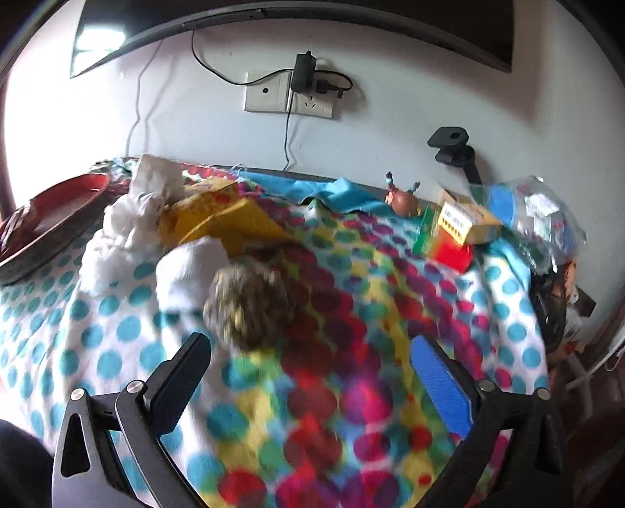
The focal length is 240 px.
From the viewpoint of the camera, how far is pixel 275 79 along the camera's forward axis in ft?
1.100

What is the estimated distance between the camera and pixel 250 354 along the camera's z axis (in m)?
0.146

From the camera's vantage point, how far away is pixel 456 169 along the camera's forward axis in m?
0.393

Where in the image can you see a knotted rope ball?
[250,309]

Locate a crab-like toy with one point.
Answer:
(402, 199)

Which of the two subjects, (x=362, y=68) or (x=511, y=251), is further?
(x=362, y=68)

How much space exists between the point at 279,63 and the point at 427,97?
27.4 cm

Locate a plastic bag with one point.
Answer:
(543, 211)

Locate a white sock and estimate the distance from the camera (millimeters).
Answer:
[188,274], 142 millimeters

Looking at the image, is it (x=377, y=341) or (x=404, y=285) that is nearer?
(x=377, y=341)

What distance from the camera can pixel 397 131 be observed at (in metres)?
0.373

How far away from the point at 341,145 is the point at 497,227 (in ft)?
0.996

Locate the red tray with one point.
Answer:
(59, 207)

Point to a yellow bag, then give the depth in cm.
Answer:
[223,215], 19.5 cm

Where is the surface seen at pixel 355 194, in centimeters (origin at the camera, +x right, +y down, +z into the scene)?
(6.5, -10.5, 34.1)

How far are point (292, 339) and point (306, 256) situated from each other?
9.5cm

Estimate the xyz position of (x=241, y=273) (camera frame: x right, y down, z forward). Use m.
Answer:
(-0.038, 0.005, 0.130)

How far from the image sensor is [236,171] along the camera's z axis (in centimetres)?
34.0

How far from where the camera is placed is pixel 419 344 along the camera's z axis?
0.328 feet

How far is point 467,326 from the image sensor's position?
178mm

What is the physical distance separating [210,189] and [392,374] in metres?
0.276

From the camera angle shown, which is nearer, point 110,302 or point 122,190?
point 110,302

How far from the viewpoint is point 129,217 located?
0.171 metres
